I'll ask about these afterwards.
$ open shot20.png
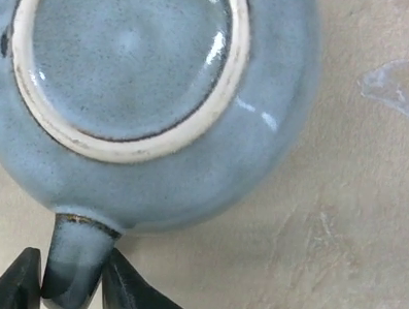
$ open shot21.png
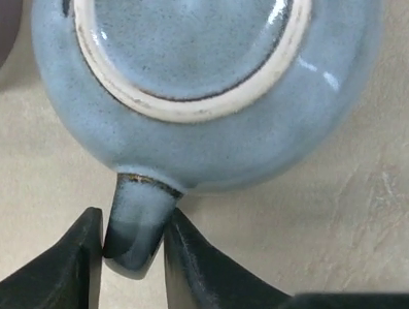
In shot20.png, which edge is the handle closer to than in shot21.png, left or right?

left

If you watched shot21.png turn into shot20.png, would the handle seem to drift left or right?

left

